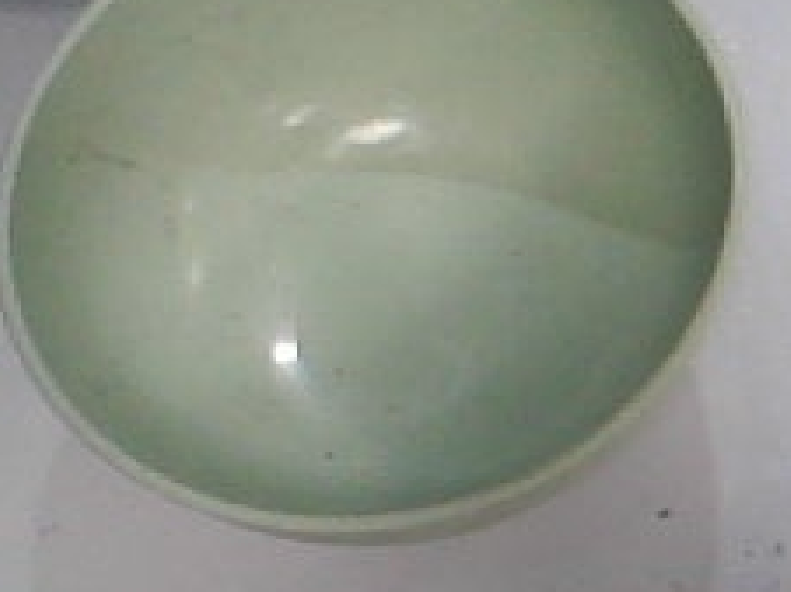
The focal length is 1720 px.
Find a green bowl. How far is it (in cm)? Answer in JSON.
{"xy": [369, 187], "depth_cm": 35.7}
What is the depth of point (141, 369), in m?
0.319
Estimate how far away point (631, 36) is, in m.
0.325
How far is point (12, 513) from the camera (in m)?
0.346
